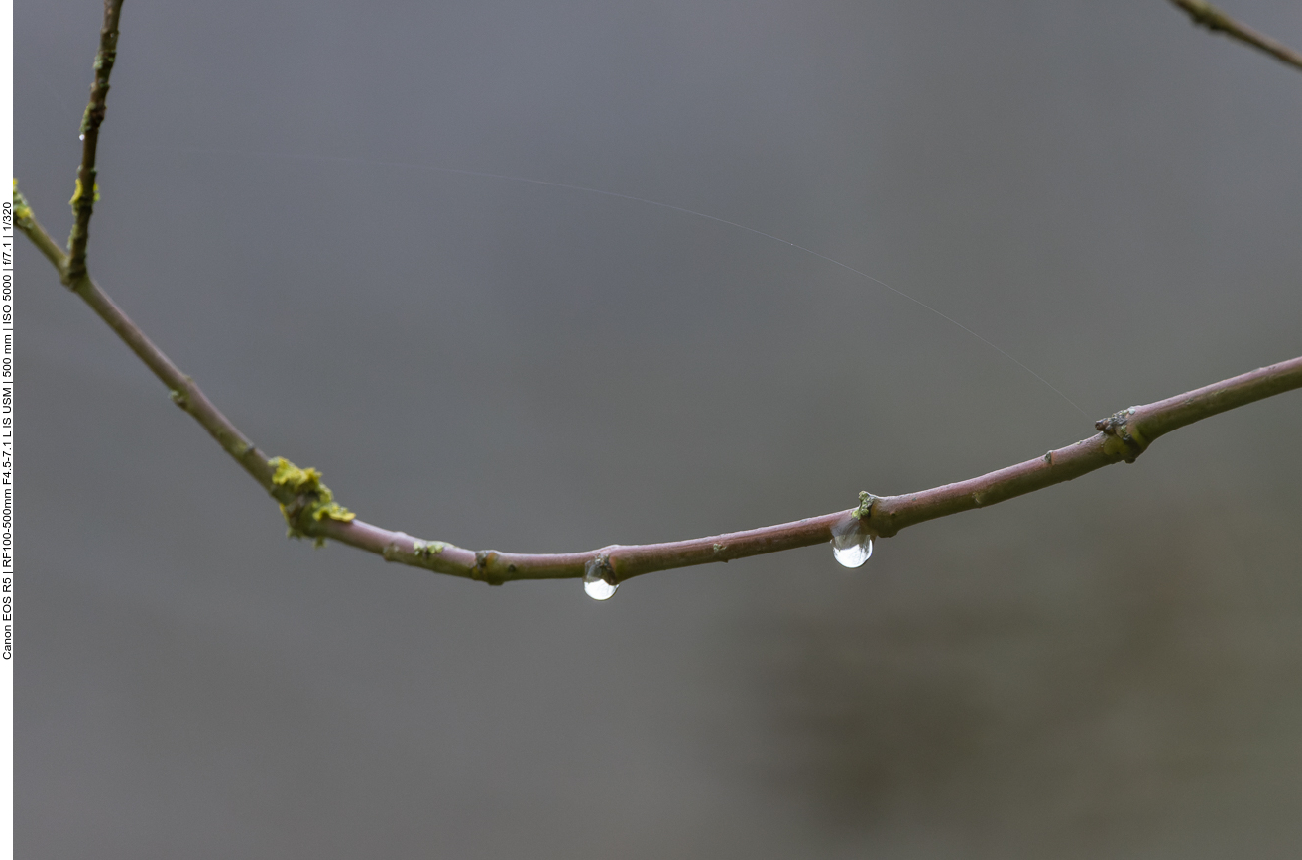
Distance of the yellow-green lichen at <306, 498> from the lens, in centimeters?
I'd say 10.8 cm.
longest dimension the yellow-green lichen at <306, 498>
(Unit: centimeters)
1.2 cm or so.
